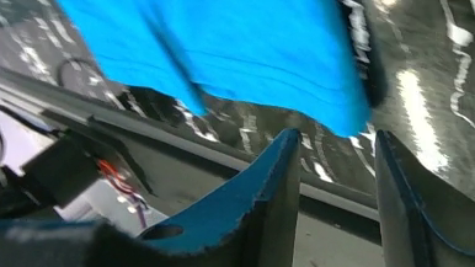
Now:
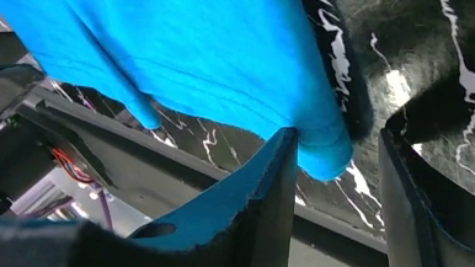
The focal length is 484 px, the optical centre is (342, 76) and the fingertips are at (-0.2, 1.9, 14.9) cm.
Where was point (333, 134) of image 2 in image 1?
[354, 94]
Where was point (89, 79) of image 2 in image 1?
[144, 78]
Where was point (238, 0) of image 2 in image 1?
out of view
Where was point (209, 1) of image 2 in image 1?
out of view
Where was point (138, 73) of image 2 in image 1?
[191, 65]
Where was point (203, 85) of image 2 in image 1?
[246, 67]
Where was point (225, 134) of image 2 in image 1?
[262, 118]
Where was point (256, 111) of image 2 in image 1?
[290, 83]
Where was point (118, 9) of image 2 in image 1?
[183, 3]
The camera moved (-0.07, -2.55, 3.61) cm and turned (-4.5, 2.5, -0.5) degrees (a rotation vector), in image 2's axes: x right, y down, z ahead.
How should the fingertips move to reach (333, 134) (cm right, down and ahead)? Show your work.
Same point in image 1: (354, 94)
Lens distortion: small
Corrected for the turn = (354, 94) rotated by (4.5, -2.5, 0.5) degrees = (333, 56)
Shift in y = 56 − 134 = -78 px
Pixels from centre = 56 − 76 = -20 px
Depth = (focal length × move down − pixels from centre × move ahead) ÷ shift = (484 × (-2.55) − (-20) × 3.61) ÷ (-78) = (-1234.2 − (-72.2)) ÷ (-78) = -1162 ÷ (-78) = 14.9 cm
Right of the camera = (x − centre x) × depth ÷ focal length = (333 − 342) × 14.9 ÷ 484 = -0.3 cm
Down from the camera = (y − centre y) × depth ÷ focal length = (134 − 76) × 14.9 ÷ 484 = 1.8 cm
Offset = (right, down, depth) − fingertips = (-0.3, 1.8, 14.9) − (-0.2, 1.9, 14.9) = (-0.1, -0.1, 0.0) cm
Would the fingertips close on that exact spot? yes
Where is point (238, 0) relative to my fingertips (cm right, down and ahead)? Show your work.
Same point in image 1: out of view, so can't triangulate
Estimated depth ≈ 13.2 cm
Right of the camera = (x − centre x) × depth ÷ focal length = (238 − 342) × 13.2 ÷ 484 = -2.8 cm
Down from the camera = (y − centre y) × depth ÷ focal length = (0 − 76) × 13.2 ÷ 484 = -2.1 cm
Offset = (right, down, depth) − fingertips = (-2.8, -2.1, 13.2) − (-0.2, 1.9, 14.9) = (-2.6, -4.0, -1.7) cm
Would the fingertips close on that exact spot? no
